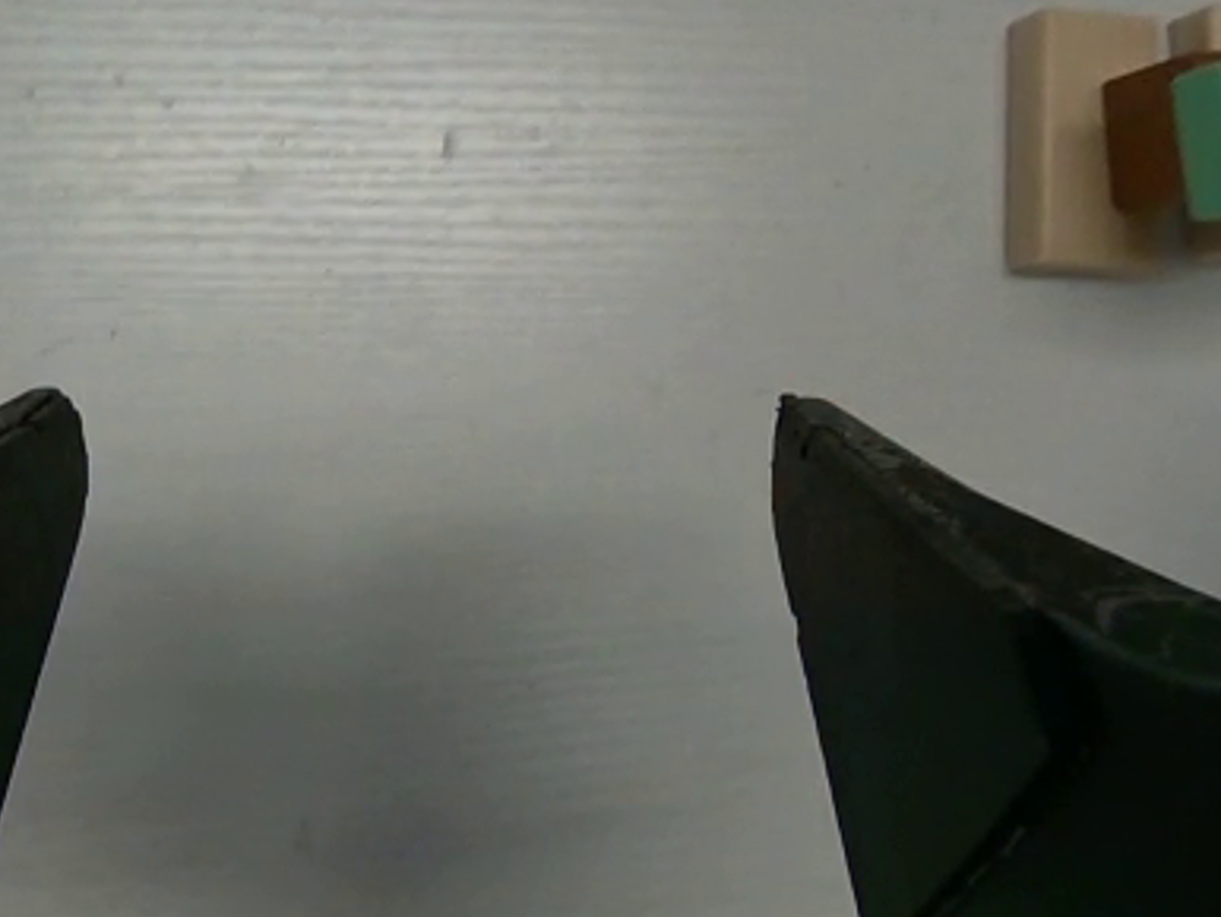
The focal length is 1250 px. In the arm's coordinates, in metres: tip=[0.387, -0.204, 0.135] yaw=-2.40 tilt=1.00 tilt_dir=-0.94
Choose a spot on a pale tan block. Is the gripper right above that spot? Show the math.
Pale tan block: at (1064, 226)
Where the gripper would land: (350, 422)
Offset right in the picture ≈ 0.160 m
Offset up in the picture ≈ 0.045 m
Picture right, in the arm's axes = (cos(yaw), sin(yaw)) = (cos(-2.40), sin(-2.40)) = (-0.737, -0.675)
Picture up, in the arm's axes = (-sin(yaw), cos(yaw)) = (0.675, -0.737)
Move = offset right · picture right + offset up · picture up = 0.160 · (-0.737, -0.675) + 0.045 · (0.675, -0.737) = (-0.088, -0.141) m
Goal = tip + move = (0.387, -0.204) + (-0.088, -0.141) = (0.299, -0.345) m
Distance to move = √((-0.088)² + (-0.141)²) = 0.166 m
Lined up (within 0.02 m)? 0.166 ≥ 0.02, so no
